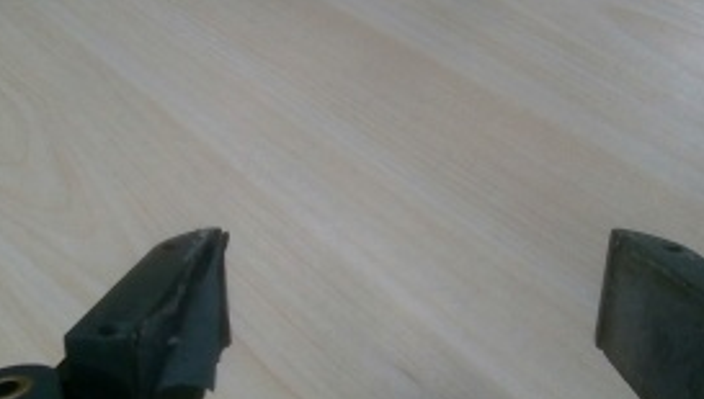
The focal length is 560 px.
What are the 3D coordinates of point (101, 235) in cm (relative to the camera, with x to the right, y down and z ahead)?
(-7.7, 1.1, 17.3)

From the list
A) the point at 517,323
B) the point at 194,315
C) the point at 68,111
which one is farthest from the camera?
the point at 68,111

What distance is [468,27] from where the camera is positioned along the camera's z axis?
0.214 m

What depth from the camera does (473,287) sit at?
15.1cm

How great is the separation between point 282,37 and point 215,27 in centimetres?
2.9

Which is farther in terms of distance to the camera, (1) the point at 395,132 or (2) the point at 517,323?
(1) the point at 395,132

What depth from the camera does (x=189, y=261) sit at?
0.084 metres

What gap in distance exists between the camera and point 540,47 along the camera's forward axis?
204mm

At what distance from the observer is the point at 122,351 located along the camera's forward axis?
6.3cm

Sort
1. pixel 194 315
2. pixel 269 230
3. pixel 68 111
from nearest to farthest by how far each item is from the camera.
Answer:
pixel 194 315, pixel 269 230, pixel 68 111

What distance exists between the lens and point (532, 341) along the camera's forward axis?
140 millimetres

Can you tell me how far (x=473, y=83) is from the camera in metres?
0.196

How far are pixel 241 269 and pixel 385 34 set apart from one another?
10.8 centimetres

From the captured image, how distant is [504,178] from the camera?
171mm

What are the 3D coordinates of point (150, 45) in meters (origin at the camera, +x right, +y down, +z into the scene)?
(-0.079, -0.061, 0.225)

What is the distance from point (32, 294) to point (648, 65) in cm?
21.2

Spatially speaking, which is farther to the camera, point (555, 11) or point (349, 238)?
point (555, 11)

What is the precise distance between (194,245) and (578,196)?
11.9 centimetres

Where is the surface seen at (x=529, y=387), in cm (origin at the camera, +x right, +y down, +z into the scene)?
(4.3, 4.6, 13.4)

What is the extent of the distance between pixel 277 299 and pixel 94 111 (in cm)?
10.7

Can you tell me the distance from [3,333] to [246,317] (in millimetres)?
69

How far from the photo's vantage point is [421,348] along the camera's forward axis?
0.467 feet
